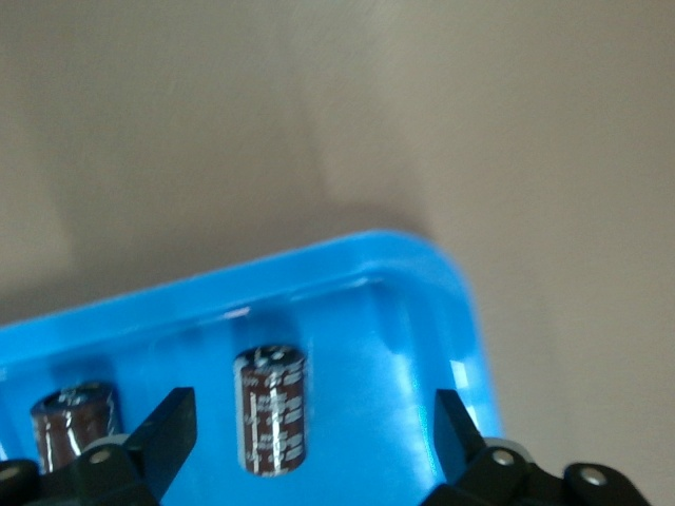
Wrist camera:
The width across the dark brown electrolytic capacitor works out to 27 mm.
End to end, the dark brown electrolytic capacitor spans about 53 mm.
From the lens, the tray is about 148 mm away.
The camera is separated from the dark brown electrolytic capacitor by 157 mm.
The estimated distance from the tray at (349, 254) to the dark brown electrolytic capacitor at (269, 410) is 68 mm.
